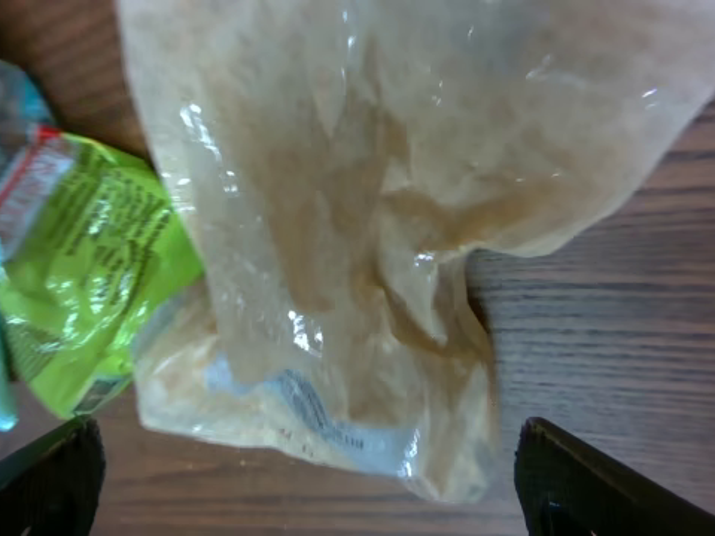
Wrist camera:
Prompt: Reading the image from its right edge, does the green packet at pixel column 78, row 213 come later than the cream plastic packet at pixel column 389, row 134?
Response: yes

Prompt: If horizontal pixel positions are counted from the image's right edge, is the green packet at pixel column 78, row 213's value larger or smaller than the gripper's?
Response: larger

